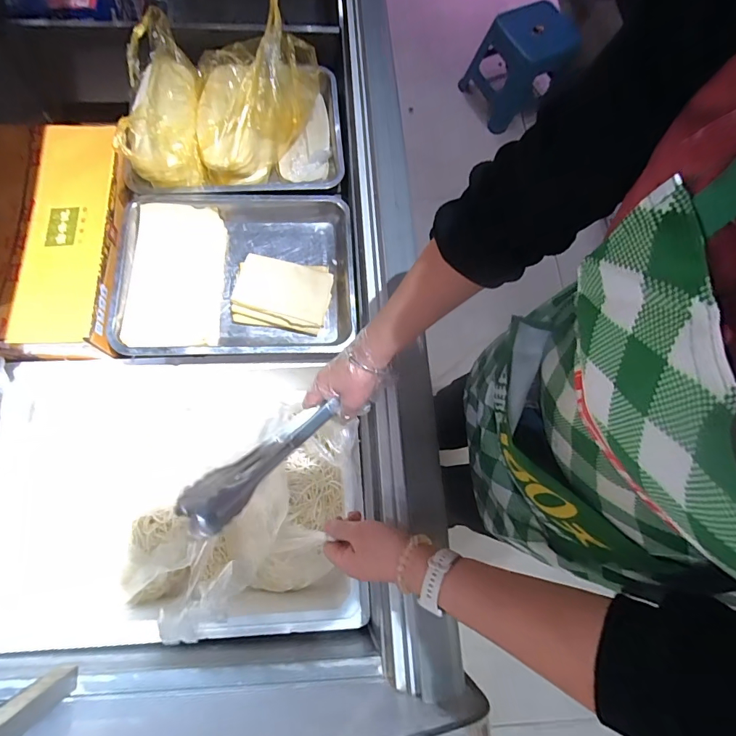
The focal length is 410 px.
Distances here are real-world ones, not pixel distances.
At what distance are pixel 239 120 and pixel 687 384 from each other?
0.745 m

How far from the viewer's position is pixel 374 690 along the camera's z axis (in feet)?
1.624

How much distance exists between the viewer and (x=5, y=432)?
1.935 ft

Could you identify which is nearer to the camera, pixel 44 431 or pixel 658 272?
pixel 658 272

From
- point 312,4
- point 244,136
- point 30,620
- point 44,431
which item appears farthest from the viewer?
point 312,4

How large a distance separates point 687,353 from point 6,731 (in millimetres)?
596

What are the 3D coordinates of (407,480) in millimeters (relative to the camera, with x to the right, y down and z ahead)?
(47, 146, 558)

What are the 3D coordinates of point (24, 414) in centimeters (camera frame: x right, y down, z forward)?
(-54.6, 7.1, 60.2)

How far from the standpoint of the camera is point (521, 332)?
18.93 inches

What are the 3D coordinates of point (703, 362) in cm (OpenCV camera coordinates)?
(13.2, -0.3, 18.1)

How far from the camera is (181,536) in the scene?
67.1 cm

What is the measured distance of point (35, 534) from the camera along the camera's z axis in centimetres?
58.5

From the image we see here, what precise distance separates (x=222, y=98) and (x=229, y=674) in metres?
0.891

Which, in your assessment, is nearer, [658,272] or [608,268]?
[658,272]

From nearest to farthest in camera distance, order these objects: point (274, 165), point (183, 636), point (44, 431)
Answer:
point (183, 636) → point (44, 431) → point (274, 165)

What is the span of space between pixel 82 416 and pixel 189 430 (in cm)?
17.4

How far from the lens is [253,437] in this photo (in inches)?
31.22

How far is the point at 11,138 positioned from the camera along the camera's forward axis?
2.081ft

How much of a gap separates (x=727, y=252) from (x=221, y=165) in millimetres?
733

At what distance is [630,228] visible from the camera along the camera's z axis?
0.692 ft

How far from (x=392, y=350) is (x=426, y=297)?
0.260 ft

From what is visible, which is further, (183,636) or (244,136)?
(244,136)

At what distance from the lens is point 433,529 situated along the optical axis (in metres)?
0.530
